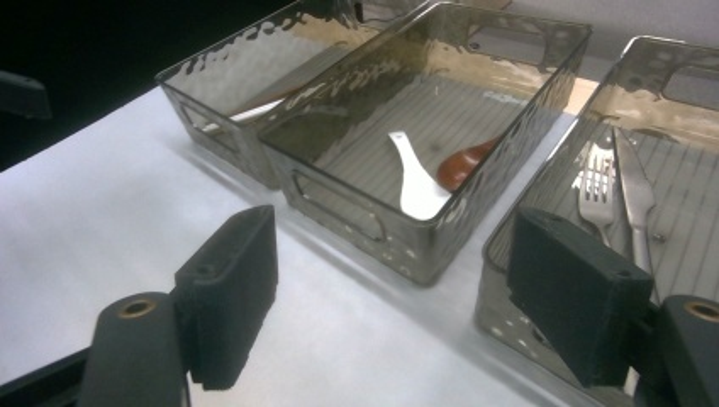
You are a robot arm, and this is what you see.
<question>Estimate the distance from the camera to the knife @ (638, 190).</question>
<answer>28.6 cm.</answer>
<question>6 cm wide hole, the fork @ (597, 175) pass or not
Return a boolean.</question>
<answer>True</answer>
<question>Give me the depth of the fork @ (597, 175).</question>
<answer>It's about 30.1 cm away.</answer>
